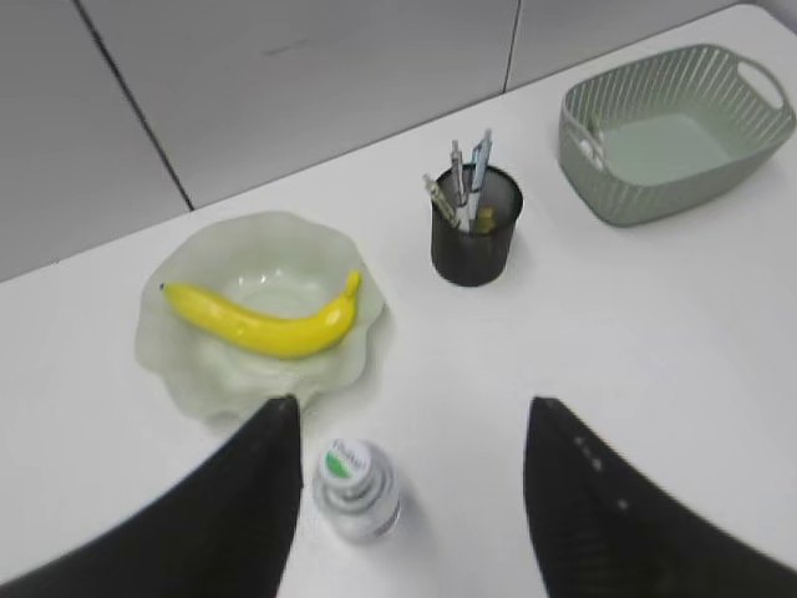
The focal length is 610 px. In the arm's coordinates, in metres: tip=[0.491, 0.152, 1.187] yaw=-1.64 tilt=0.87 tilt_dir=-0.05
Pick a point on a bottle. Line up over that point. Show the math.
Bottle: pixel (355, 490)
Spot straight below the gripper: (410, 577)
Offset right in the image ≈ -0.034 m
Offset up in the image ≈ 0.038 m
Image right, in the arm's axes = (cos(yaw), sin(yaw)) = (cos(-1.64), sin(-1.64)) = (-0.069, -0.998)
Image up, in the arm's axes = (-sin(yaw), cos(yaw)) = (0.998, -0.069)
Move = offset right × image right + offset up × image up = -0.034 × (-0.069, -0.998) + 0.038 × (0.998, -0.069) = (0.040, 0.031) m
Goal = tip + move = (0.491, 0.152) + (0.040, 0.031) = (0.531, 0.183) m
Distance to move = √(0.040² + 0.031²) = 0.051 m
Lined up already (within 0.02 m)? 0.051 ≥ 0.02, so no
